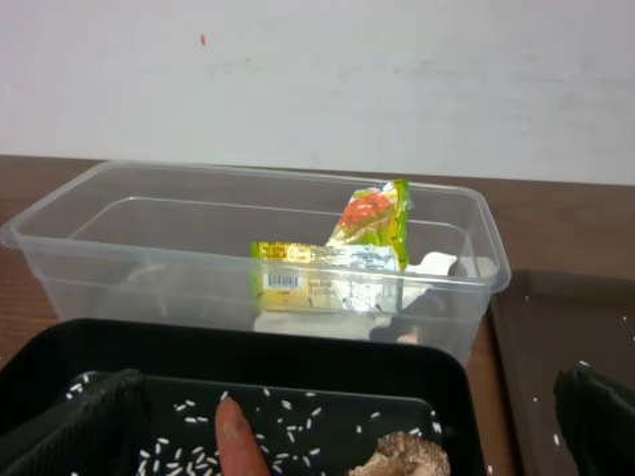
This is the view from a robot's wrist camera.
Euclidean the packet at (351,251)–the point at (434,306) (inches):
3.5
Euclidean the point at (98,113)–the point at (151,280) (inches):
16.9
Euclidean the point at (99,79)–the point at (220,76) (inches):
6.3
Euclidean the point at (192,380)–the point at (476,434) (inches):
7.3
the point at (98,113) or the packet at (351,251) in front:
packet at (351,251)
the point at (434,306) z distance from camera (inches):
10.0
